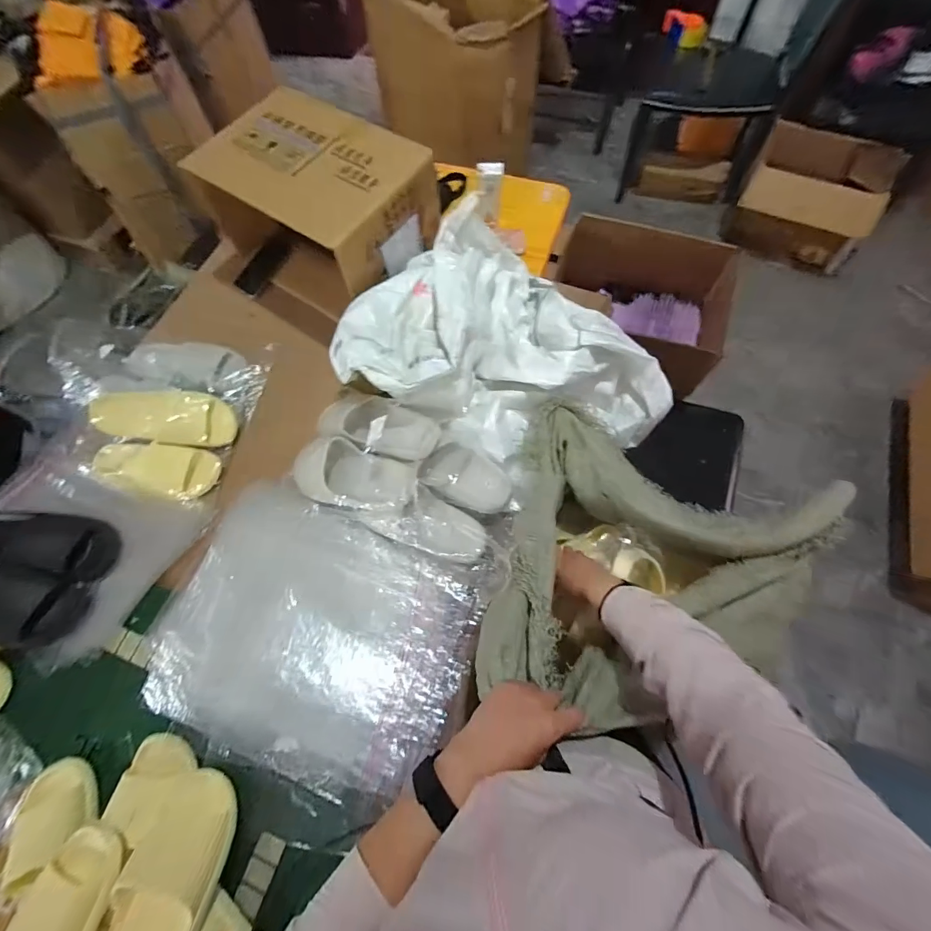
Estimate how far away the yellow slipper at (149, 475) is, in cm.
79.3
